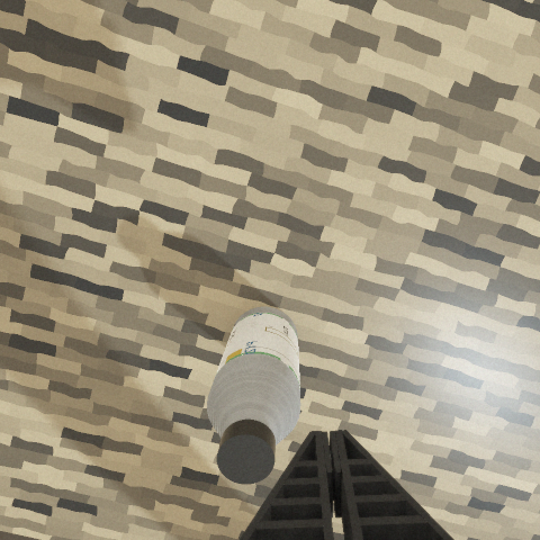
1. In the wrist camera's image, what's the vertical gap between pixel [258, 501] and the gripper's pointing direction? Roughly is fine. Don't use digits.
Down twenty-two centimetres
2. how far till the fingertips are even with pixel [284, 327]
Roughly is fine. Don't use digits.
Eighteen centimetres
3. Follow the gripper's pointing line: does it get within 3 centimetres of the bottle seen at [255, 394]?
Nope
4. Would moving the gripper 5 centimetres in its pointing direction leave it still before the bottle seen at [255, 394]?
Yep
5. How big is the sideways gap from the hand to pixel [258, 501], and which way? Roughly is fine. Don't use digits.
Left five centimetres
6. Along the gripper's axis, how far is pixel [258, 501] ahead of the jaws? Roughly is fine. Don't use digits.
Twenty-one centimetres
